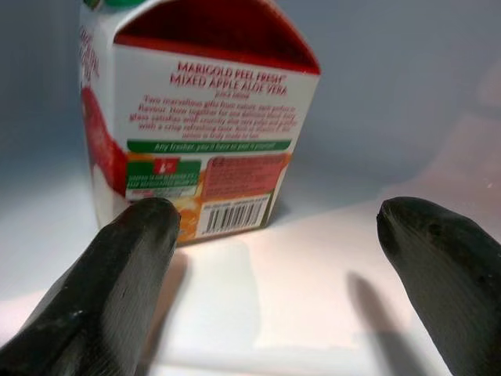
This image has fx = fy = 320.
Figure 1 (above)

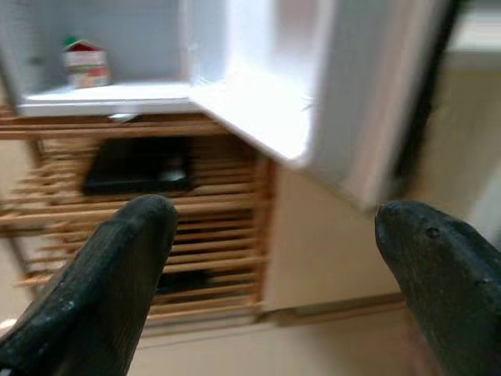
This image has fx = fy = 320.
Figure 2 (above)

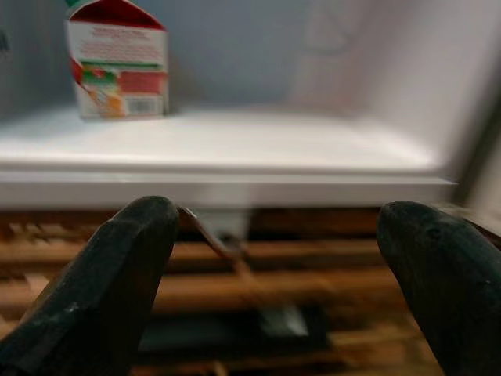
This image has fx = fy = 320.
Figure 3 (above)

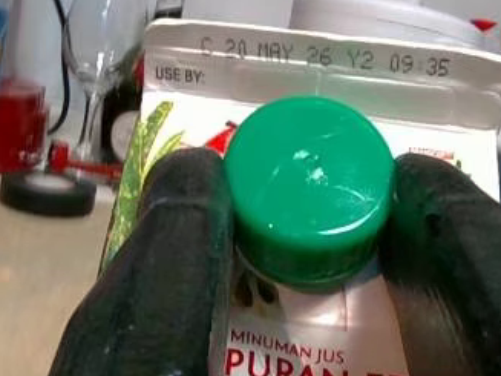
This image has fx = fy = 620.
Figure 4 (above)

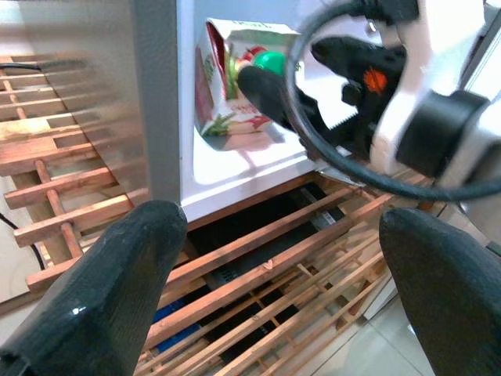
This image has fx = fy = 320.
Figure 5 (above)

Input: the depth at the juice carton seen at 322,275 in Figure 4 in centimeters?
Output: 9.7
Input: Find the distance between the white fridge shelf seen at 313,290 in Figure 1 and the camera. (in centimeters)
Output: 12.9
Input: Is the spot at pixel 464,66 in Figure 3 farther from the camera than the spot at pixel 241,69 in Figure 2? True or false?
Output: False
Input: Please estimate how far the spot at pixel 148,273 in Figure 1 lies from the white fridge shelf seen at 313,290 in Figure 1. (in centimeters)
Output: 7.6
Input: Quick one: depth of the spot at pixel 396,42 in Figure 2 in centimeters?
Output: 24.3
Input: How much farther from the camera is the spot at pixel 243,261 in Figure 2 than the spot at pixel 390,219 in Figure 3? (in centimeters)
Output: 72.3
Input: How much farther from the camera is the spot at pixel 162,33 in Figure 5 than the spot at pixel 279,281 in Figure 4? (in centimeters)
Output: 4.9
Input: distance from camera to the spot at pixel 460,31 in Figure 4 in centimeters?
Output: 53.0
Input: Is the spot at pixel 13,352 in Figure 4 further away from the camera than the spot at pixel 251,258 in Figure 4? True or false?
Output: True
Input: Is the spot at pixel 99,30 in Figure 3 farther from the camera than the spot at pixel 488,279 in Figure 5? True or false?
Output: True
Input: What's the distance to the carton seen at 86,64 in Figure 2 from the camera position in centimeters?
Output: 63.2
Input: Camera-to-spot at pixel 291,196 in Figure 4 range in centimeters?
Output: 9.2
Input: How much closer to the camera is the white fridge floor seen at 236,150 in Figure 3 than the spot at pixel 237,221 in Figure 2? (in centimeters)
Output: 63.5
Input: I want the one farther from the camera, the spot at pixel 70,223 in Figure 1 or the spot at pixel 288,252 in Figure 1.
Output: spot at pixel 288,252 in Figure 1
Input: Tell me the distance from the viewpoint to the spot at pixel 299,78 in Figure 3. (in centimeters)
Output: 38.7
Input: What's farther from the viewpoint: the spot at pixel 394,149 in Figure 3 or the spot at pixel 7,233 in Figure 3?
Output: spot at pixel 394,149 in Figure 3
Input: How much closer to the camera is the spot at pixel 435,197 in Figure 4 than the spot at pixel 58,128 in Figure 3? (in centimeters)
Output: 15.1
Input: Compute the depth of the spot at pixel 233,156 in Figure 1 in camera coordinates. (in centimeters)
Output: 11.5
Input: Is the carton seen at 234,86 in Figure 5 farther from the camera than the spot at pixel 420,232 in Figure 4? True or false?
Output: True
